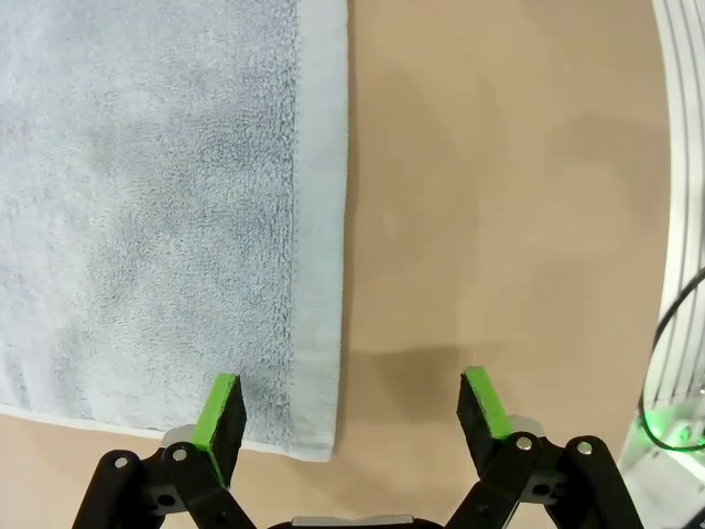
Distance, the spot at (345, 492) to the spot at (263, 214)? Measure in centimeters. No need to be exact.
13 cm
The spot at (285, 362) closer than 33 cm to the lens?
yes
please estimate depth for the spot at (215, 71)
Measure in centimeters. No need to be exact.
13 cm
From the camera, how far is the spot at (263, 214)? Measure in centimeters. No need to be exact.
14 cm
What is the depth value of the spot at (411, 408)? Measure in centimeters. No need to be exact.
16 cm
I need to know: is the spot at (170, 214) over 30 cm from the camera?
no
